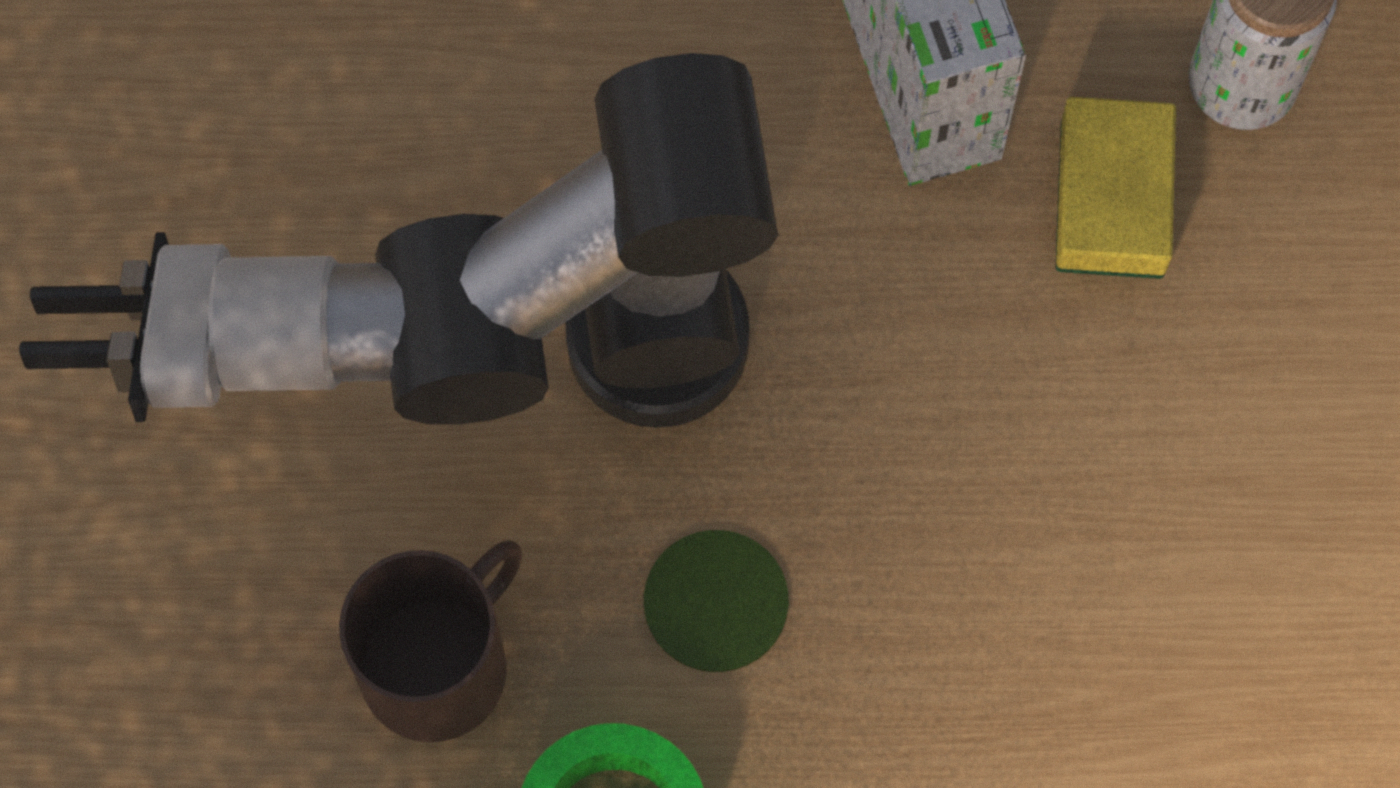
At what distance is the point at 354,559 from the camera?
1.890 metres

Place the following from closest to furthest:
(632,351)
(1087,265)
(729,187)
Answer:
(729,187), (632,351), (1087,265)

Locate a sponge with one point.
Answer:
(1116, 188)

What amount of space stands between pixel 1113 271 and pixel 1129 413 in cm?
9.1

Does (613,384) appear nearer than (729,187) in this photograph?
No

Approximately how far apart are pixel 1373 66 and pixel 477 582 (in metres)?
0.680

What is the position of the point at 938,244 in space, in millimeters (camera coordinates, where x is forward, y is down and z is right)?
(1954, -94, 150)

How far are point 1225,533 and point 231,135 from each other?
673 millimetres

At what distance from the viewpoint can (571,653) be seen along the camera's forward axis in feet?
6.138

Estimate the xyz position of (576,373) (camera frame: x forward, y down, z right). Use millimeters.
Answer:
(1905, -13, -76)

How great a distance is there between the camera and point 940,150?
192.5 centimetres

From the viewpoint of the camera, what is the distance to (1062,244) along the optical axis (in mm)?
1917

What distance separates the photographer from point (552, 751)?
5.916 feet

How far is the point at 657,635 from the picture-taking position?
187.0 cm

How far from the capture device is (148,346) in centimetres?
171.2

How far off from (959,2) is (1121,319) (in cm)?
23.9

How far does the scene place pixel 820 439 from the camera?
191.4 centimetres

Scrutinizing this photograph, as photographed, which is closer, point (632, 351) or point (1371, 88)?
point (632, 351)
